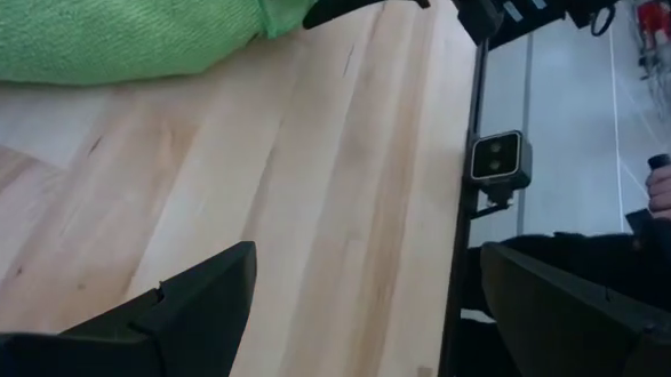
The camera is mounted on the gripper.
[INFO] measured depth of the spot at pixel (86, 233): 16.1 cm
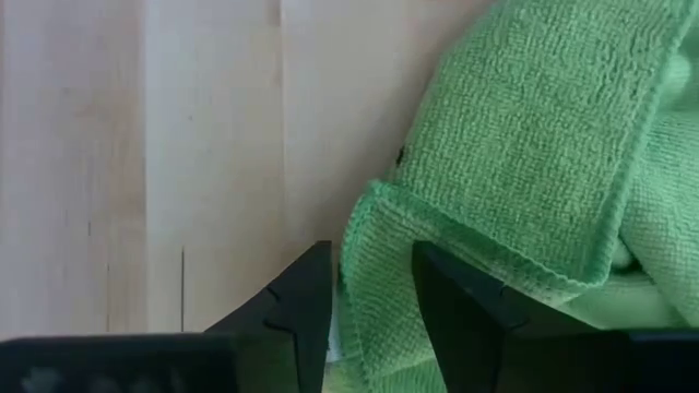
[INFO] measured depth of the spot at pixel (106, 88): 12.0 cm
